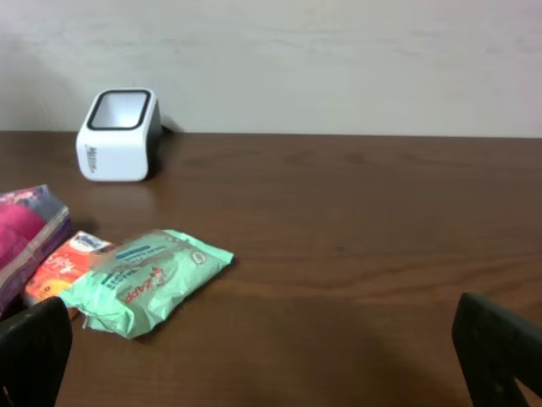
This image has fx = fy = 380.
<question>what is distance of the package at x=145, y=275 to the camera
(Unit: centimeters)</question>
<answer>Maybe 29.8 cm.</answer>
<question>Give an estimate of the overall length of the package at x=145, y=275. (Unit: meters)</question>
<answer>Somewhere around 0.111 m.</answer>
